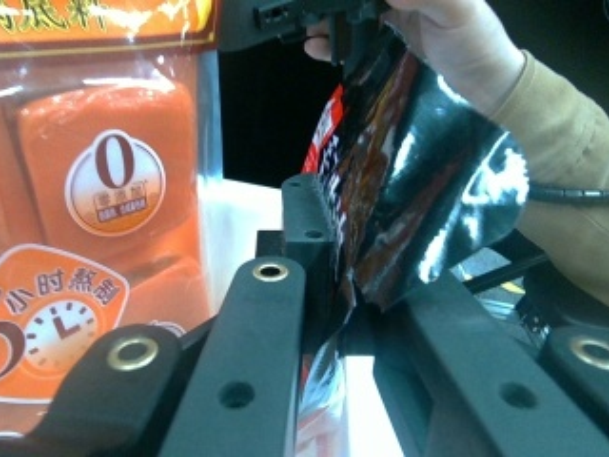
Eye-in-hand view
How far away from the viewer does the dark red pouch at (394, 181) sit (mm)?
72 millimetres

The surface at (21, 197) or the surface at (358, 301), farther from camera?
the surface at (21, 197)

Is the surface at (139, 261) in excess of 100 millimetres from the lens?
yes

